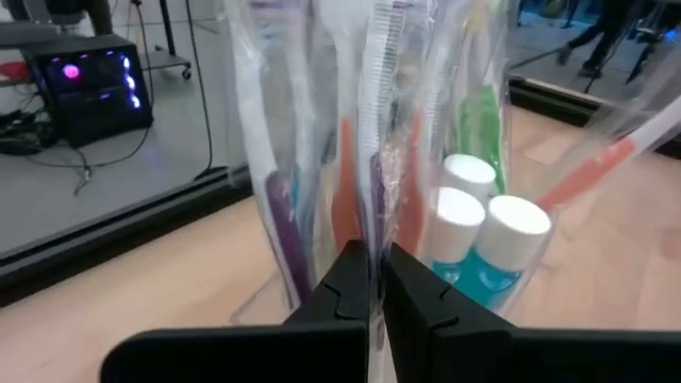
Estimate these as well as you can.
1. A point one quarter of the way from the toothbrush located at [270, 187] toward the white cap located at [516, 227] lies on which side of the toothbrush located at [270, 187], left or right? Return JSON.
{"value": "right"}
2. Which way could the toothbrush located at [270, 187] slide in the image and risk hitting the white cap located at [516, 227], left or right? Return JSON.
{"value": "right"}
